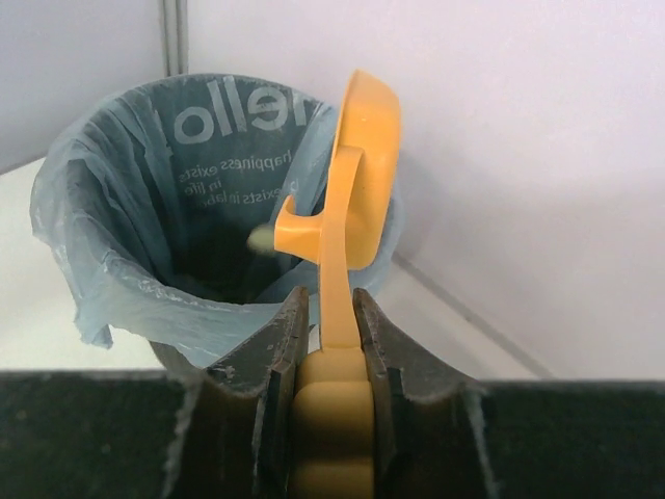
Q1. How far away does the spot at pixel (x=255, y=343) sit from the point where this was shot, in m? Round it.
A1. 0.09 metres

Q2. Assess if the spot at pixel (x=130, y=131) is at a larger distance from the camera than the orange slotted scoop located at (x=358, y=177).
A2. Yes

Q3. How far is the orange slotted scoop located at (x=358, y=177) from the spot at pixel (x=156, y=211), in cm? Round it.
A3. 27 centimetres

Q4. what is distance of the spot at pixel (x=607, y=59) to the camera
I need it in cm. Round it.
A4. 36 centimetres

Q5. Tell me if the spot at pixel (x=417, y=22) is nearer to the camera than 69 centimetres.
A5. Yes

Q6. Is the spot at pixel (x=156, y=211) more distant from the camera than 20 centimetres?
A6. Yes

